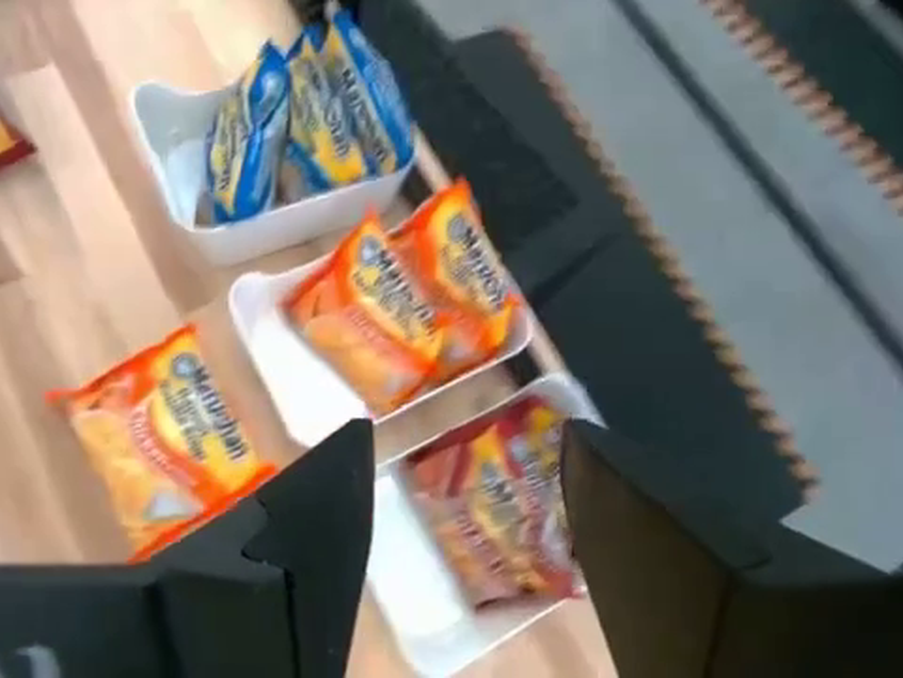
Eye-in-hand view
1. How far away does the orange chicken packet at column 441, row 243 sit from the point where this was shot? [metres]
Its depth is about 0.465 metres.
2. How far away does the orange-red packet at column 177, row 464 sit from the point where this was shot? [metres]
Its depth is about 0.430 metres.
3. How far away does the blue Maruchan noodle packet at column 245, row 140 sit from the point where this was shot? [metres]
Its depth is about 0.437 metres.
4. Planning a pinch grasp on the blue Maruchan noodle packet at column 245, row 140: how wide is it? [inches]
I'd say 2.1 inches.
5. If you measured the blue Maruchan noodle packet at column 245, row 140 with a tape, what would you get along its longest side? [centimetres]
Around 12.9 centimetres, longest side.
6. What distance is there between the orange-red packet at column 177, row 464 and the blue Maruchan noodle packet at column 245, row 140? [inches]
Best guess: 9.3 inches.
